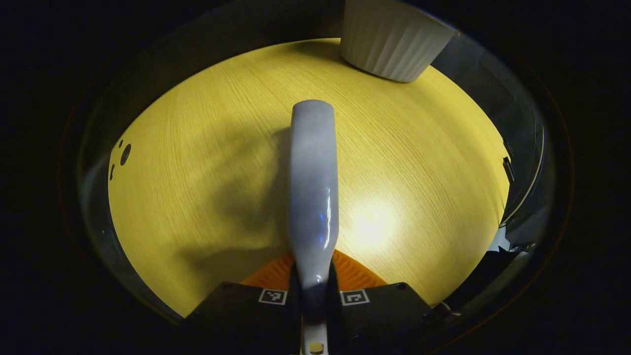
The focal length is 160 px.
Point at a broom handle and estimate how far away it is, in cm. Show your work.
Position in the image: (313, 187)
Edges: (289, 227), (338, 227)
Apparent size = 338 − 289 = 49 px
Actual size ≈ 3.5 cm
Distance from the camera = focal length × actual size / apparent size = 160 × 3.5 / 49 = 11.4 cm
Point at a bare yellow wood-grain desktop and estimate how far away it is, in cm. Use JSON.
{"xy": [207, 162], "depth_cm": 15.7}
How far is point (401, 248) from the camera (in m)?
0.149
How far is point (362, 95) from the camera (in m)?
0.193
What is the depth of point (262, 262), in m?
0.138
